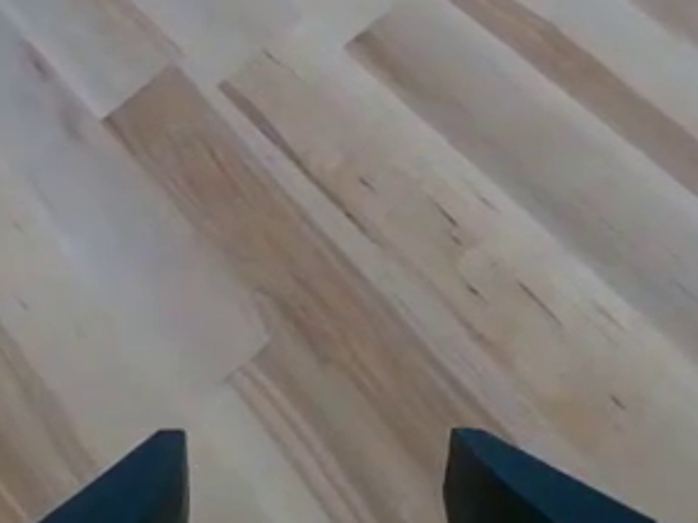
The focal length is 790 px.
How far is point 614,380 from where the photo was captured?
25.8 cm

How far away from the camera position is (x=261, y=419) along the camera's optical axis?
0.854ft

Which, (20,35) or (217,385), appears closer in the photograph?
(217,385)

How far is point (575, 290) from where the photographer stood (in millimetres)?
271

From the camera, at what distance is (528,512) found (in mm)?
79

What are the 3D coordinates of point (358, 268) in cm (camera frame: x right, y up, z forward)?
(0.3, -0.3, 27.9)

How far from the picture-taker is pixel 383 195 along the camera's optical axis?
29.0 cm

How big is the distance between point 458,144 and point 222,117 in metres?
0.090

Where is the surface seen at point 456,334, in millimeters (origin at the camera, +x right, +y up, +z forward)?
(35, -25, 268)

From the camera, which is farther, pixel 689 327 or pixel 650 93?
pixel 650 93

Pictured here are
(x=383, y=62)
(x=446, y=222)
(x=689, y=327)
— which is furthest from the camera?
(x=383, y=62)

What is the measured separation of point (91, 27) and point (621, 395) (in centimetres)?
25.2

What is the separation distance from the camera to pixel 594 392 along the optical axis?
257mm

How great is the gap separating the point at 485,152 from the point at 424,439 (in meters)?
0.106

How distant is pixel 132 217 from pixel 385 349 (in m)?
0.108

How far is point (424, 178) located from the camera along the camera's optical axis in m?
0.291

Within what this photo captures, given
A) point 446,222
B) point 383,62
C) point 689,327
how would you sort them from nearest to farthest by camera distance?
point 689,327, point 446,222, point 383,62

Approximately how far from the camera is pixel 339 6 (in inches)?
12.76

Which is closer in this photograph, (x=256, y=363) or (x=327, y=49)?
(x=256, y=363)

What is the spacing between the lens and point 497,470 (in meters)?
0.089

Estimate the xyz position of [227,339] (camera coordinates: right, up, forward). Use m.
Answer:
(-0.043, -0.028, 0.272)

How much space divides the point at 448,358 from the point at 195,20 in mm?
175

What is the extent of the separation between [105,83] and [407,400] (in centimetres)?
17.8
